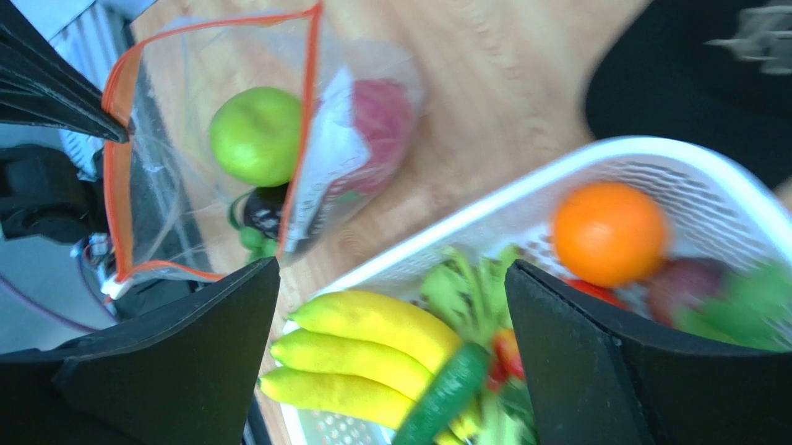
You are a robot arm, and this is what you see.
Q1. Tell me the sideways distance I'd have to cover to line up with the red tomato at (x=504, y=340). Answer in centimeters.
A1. right 8.4 centimeters

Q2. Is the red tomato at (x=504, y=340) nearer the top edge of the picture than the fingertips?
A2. no

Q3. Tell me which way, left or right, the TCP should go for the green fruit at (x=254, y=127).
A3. left

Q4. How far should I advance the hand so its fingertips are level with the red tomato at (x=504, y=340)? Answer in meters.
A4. approximately 0.036 meters

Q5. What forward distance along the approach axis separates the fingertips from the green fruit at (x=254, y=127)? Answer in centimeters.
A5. approximately 14.0 centimeters

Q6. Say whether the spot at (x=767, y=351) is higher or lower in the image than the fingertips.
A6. lower

